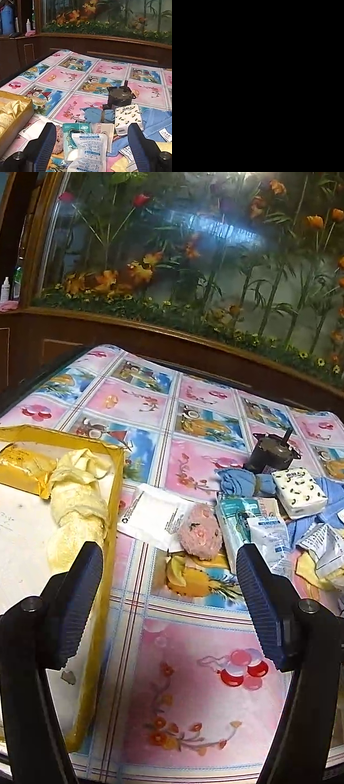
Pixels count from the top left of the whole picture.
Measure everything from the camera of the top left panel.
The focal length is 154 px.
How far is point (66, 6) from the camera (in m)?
1.392
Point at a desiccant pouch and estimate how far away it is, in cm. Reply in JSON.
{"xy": [90, 156], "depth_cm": 23.5}
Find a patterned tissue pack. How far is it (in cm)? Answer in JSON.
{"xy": [128, 117], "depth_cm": 30.3}
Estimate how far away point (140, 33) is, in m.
1.322
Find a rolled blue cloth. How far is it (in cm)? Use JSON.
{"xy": [94, 115], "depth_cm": 34.6}
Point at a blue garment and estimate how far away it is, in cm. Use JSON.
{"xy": [164, 124], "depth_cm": 29.2}
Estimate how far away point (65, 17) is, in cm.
144.1
